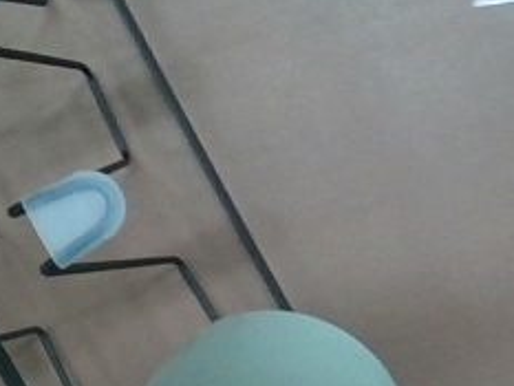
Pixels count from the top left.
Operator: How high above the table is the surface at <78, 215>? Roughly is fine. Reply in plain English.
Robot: Relative to the table, the height of the surface at <78, 215> is 6 in.
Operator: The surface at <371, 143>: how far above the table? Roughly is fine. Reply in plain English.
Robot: Relative to the table, the height of the surface at <371, 143> is 0 in.
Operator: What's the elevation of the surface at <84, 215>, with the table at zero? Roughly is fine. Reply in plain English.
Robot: Relative to the table, the height of the surface at <84, 215> is 6 in.
